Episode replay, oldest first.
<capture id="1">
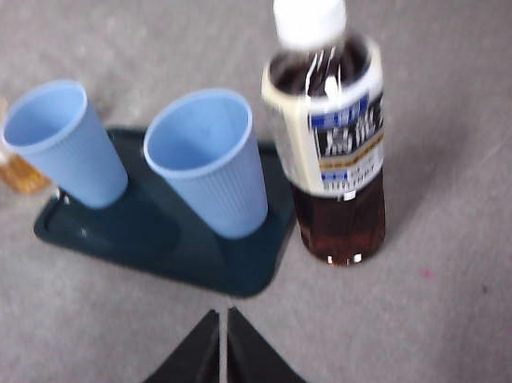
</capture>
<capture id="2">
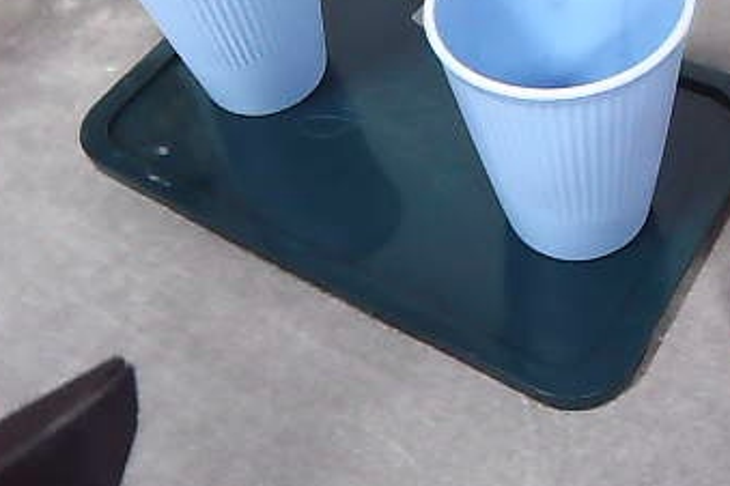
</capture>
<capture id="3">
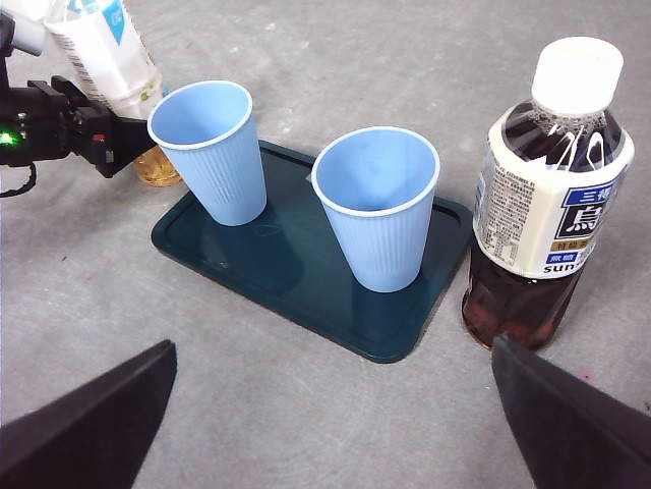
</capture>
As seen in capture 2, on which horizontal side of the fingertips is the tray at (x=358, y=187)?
left

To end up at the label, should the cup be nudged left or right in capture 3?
right

